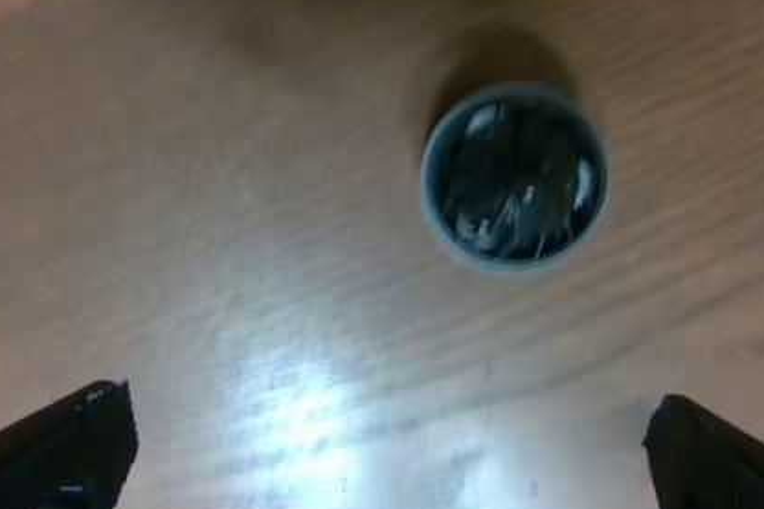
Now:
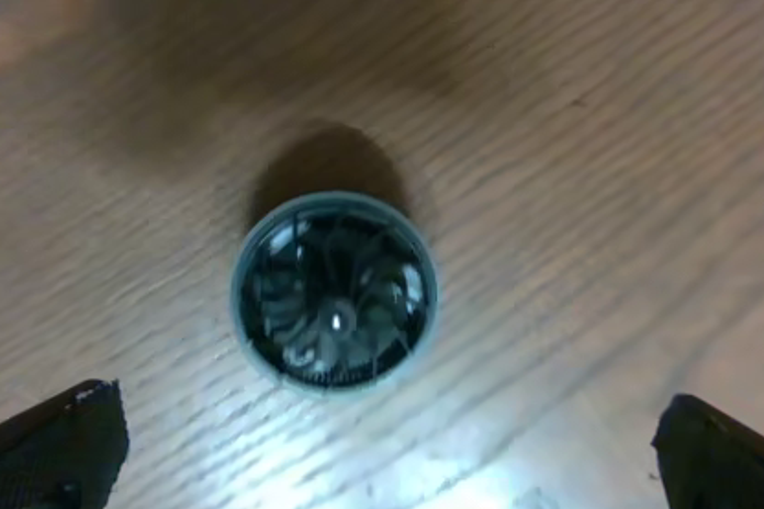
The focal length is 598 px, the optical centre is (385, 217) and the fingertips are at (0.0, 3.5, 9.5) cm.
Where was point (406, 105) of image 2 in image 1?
[584, 25]
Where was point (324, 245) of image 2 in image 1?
[518, 132]
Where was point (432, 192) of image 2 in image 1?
[604, 108]
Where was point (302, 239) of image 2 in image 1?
[497, 126]
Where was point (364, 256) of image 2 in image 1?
[551, 148]
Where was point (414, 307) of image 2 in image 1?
[581, 203]
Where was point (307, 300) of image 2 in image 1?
[495, 176]
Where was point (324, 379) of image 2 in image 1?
[490, 252]
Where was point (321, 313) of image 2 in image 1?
[511, 186]
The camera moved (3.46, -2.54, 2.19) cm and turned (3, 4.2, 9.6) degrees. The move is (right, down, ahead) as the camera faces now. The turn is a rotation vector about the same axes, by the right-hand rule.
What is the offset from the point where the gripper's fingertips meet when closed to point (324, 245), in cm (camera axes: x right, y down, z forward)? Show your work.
Same point in image 1: (518, 132)
Lens distortion: small
Without the rotation = (518, 132) rotated by (-3, -4.2, -9.6) degrees = (459, 148)
Parallax in x = 459 - 324 = 135 px
Pixels from centre = 459 - 385 = 74 px
Depth = (focal length × move right - pixels from centre × move ahead) / parallax = (598 × 3.46 - 74 × 2.19) / 135 = (2069.08 - 162.06) / 135 = 1907.02 / 135 = 14.1 cm
Right of the camera = (x - centre x) × depth / focal length = (324 - 385) × 14.1 / 598 = -1.4 cm
Down from the camera = (y - centre y) × depth / focal length = (245 - 217) × 14.1 / 598 = 0.7 cm
From the fingertips = (right, down, depth) - fingertips = (-1.4, 0.7, 14.1) - (0.0, 3.5, 9.5) = (-1.4, -2.8, 4.6) cm
Between the fingers? no
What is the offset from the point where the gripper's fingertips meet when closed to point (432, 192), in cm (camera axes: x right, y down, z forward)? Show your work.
Same point in image 1: (604, 108)
Lens distortion: small
Without the rotation = (604, 108) rotated by (-3, -4.2, -9.6) degrees = (536, 112)
Parallax in x = 536 - 432 = 104 px
Pixels from centre = 536 - 385 = 151 px
Depth = (focal length × move right - pixels from centre × move ahead) / parallax = (598 × 3.46 - 151 × 2.19) / 104 = (2069.08 - 330.69) / 104 = 1738.39 / 104 = 16.7 cm
Right of the camera = (x - centre x) × depth / focal length = (432 - 385) × 16.7 / 598 = 1.3 cm
Down from the camera = (y - centre y) × depth / focal length = (192 - 217) × 16.7 / 598 = -0.7 cm
From the fingertips = (right, down, depth) - fingertips = (1.3, -0.7, 16.7) - (0.0, 3.5, 9.5) = (1.3, -4.2, 7.2) cm
Between the fingers? no
